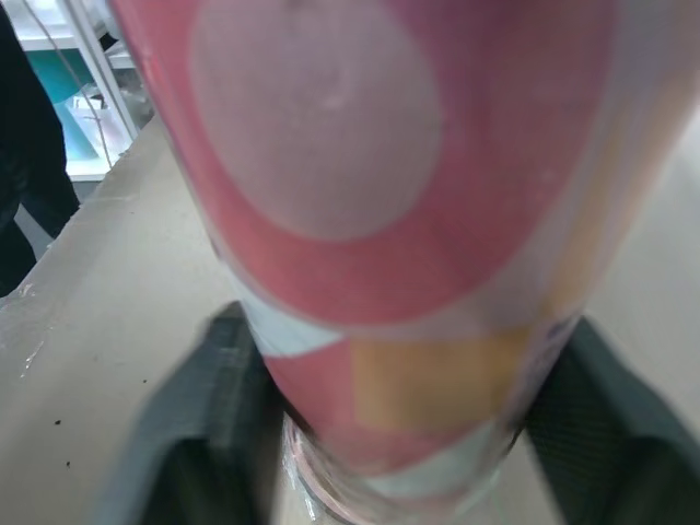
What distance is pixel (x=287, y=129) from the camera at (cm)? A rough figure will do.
I'd estimate 4 centimetres.
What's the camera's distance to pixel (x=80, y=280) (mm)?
Its depth is about 168 millimetres.
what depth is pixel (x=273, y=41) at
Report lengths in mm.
About 38 millimetres.
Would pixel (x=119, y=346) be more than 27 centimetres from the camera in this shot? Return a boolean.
False
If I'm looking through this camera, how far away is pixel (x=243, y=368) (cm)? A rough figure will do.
Roughly 6 centimetres.
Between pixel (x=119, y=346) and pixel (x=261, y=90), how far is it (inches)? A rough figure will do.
Somewhere around 5 inches.
